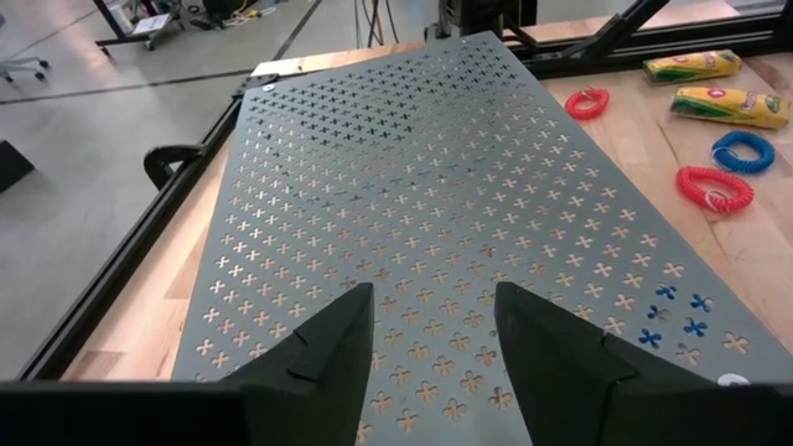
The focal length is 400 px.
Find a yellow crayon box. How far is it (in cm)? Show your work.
Location: (714, 104)
Edge pixels: (728, 121), (733, 89)
Apparent size = √((733 - 728)² + (121 - 89)²) = 32 px
Real size ≈ 3.2 cm
Distance from the camera = focal length · real size / apparent size = 400 · 3.2 / 32 = 40.0 cm
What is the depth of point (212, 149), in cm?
53.5
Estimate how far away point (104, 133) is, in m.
2.791
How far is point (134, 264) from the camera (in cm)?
41.1
